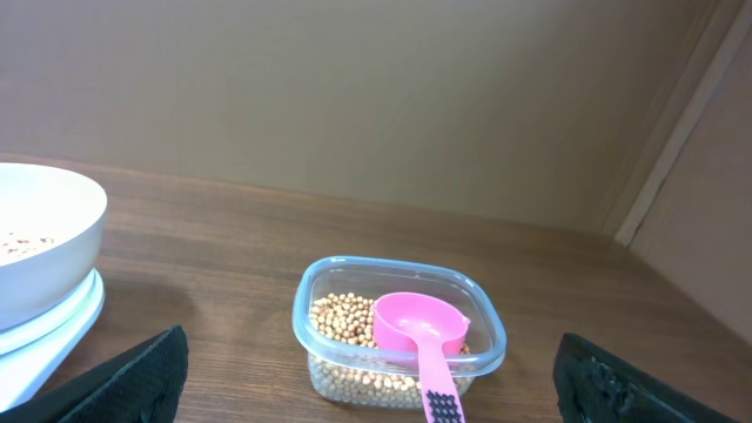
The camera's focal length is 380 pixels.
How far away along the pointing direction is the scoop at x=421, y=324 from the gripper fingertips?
18.7 cm
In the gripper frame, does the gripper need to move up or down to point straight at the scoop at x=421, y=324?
down
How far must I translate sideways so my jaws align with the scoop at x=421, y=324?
right 4.1 cm
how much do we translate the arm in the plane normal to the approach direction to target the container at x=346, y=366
left 1.7 cm; down 12.3 cm
